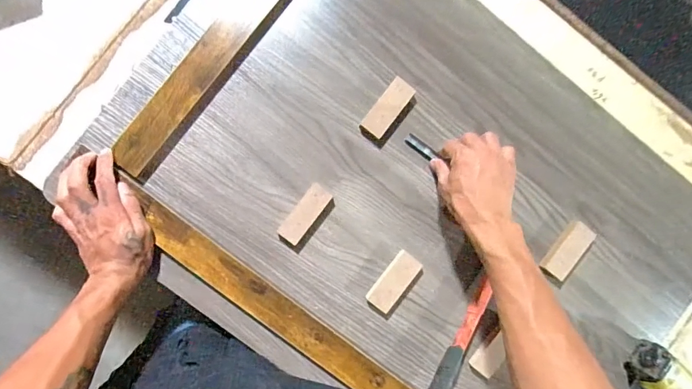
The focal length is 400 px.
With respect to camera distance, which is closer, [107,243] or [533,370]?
[533,370]

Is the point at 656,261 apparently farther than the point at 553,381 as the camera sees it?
Yes

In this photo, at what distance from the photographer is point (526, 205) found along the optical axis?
55.0 cm

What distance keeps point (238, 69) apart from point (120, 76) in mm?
153

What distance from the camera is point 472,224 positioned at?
0.427 meters

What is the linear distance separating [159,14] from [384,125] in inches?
12.57

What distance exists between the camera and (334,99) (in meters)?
0.518

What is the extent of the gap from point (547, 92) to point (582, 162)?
112 mm

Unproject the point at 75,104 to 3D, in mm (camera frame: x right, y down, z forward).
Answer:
(-344, -115, 505)

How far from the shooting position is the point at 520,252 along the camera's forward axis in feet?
1.325

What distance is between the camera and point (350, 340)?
52.2cm

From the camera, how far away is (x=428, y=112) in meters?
0.524

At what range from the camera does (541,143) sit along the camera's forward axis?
21.61 inches

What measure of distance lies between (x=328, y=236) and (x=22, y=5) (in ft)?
1.562

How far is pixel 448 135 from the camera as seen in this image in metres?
0.526

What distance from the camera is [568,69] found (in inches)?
22.12

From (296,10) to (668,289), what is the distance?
0.656m

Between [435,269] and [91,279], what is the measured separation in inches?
16.68

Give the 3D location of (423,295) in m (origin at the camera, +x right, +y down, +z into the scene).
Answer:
(0.105, 0.137, 0.536)

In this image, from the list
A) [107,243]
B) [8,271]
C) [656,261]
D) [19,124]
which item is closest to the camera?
[107,243]

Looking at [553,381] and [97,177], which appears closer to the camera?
[553,381]

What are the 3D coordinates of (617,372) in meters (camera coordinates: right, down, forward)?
(0.382, 0.250, 0.557)

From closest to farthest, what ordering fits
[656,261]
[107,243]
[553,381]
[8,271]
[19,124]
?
1. [553,381]
2. [107,243]
3. [19,124]
4. [656,261]
5. [8,271]
